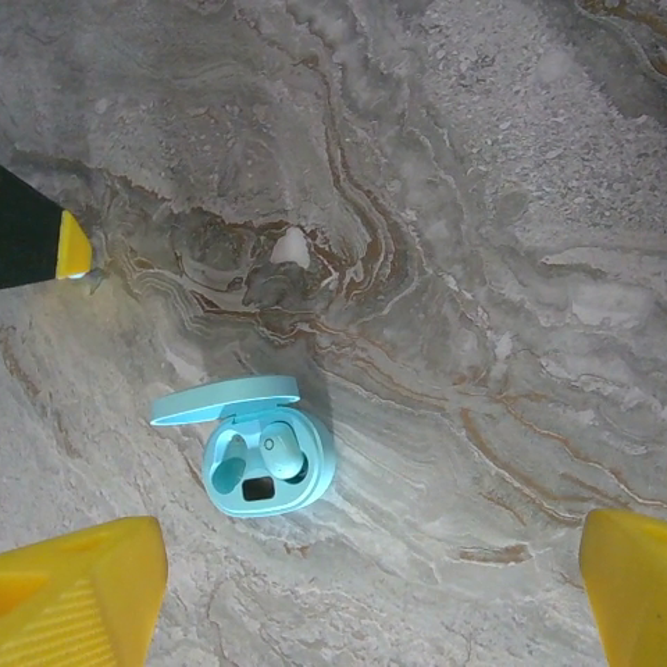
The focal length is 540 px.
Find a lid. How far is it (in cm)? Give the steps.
Location: (213, 402)
Endpoints: (151, 412), (296, 387)
Size in pixels = sqrt((296 - 151)^2 + (412 - 387)^2) = 147 px
Physical size: about 5.3 cm
Depth = focal length * physical size / size in pixels = 540 * 5.3 / 147 = 19.5 cm
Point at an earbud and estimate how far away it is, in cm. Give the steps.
Location: (280, 450)
Endpoints: (269, 425), (291, 477)
Size in pixels = sqrt((291 - 269)^2 + (477 - 425)^2) = 56 px
Physical size: about 2.1 cm
Depth = focal length * physical size / size in pixels = 540 * 2.1 / 56 = 20.2 cm
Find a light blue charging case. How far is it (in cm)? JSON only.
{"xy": [271, 392], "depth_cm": 18.5}
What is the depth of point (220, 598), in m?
0.233
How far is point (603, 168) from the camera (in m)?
0.186
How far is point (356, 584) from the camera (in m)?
0.205
